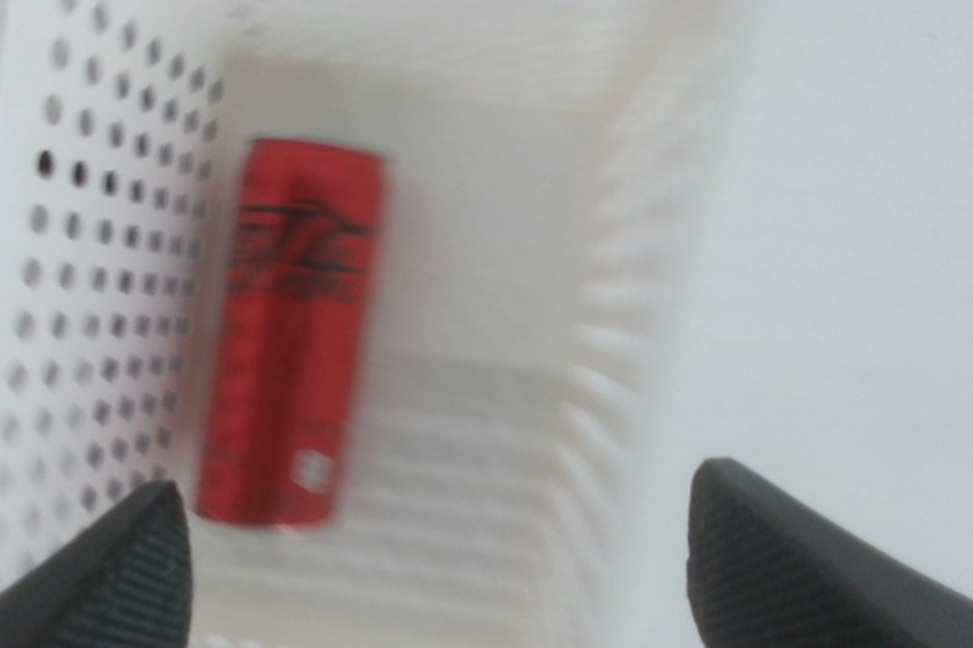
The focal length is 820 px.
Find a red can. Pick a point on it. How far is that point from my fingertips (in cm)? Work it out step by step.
Where the fingertips would meet: pixel (455, 522), depth ~ 11.9 cm
Red can: pixel (285, 340), depth ~ 26.9 cm
Ahead = object depth - fingertip depth = 26.9 - 11.9 = 15.0 cm
Right of the fingertips ~ -5.1 cm
Down from the fingertips ~ -2.4 cm
Distance = sqrt(ahead**2 + right**2 + down**2) = sqrt(15.0**2 + (-5.1)**2 + (-2.4)**2) = 16.0 cm
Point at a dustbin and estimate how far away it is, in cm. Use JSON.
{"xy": [40, 267], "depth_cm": 23.2}
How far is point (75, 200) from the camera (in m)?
0.24
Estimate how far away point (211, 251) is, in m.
0.33
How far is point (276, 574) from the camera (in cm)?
34.0
